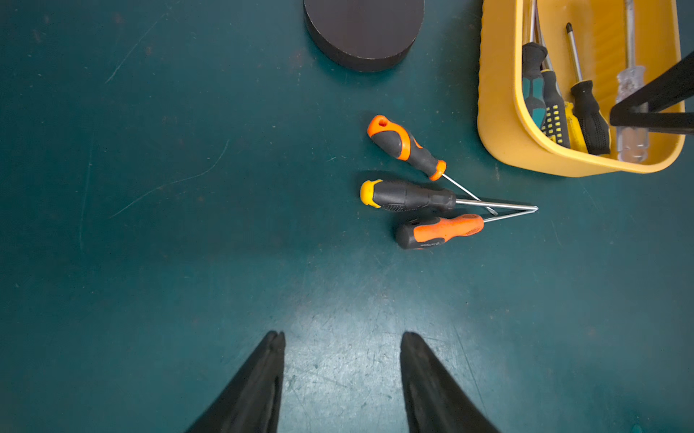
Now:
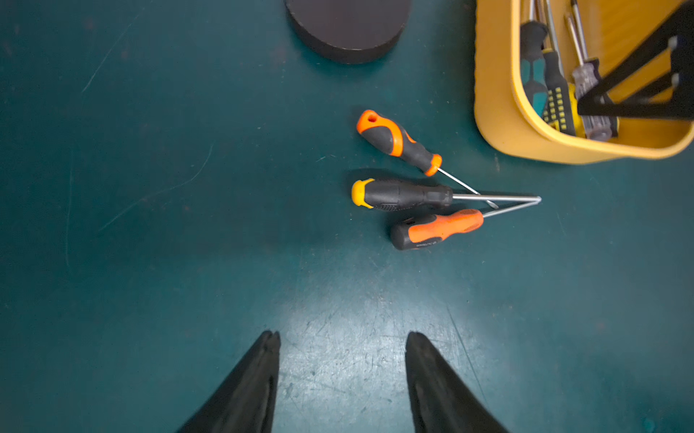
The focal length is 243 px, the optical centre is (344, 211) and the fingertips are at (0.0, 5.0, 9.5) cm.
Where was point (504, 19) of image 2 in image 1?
[508, 39]
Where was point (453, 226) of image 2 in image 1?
[455, 228]
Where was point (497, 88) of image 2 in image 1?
[500, 101]
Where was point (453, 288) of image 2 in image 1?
[453, 289]
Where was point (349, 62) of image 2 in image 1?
[361, 70]
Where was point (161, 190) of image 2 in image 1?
[177, 180]
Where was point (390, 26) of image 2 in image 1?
[402, 39]
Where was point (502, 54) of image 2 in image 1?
[505, 70]
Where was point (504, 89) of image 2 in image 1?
[507, 102]
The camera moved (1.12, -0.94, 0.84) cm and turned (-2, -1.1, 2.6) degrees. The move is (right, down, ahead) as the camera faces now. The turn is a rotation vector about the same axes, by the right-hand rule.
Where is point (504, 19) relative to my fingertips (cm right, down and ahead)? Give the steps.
In image 1: (508, 39)
Lens distortion: small
With the camera's turn undone = (508, 39) rotated by (2, 1.1, -2.6) degrees = (511, 16)
Parallax in x = 511 - 504 = 7 px, too small to triangulate
Depth ≈ 18.9 cm
Right of the camera ≈ 12.5 cm
Down from the camera ≈ -14.1 cm
Offset = (right, down, depth) - fingertips = (12.5, -14.1, 18.9) - (0.0, 5.0, 9.5) = (12.5, -19.1, 9.4) cm
Would the fingertips close on that exact spot? no
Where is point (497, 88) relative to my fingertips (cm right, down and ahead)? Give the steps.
In image 1: (500, 101)
Lens distortion: small
With the camera's turn undone = (500, 101) rotated by (2, 1.1, -2.6) degrees = (504, 82)
Parallax in x = 504 - 497 = 7 px, too small to triangulate
Depth ≈ 19.6 cm
Right of the camera ≈ 12.4 cm
Down from the camera ≈ -9.4 cm
Offset = (right, down, depth) - fingertips = (12.4, -9.4, 19.6) - (0.0, 5.0, 9.5) = (12.4, -14.4, 10.1) cm
Would the fingertips close on that exact spot? no
